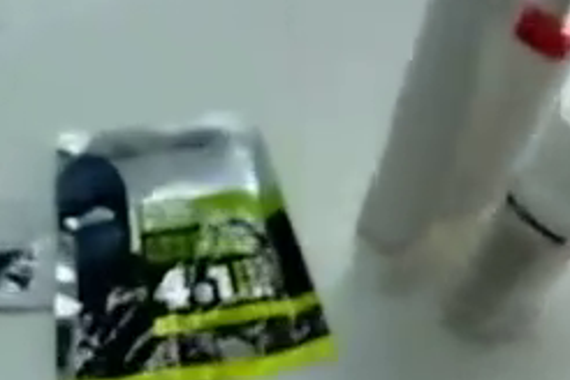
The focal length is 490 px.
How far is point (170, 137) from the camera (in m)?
0.283
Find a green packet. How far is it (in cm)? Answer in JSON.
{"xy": [184, 274], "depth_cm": 22.8}
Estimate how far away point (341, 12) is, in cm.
39.1
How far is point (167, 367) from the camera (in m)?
0.201
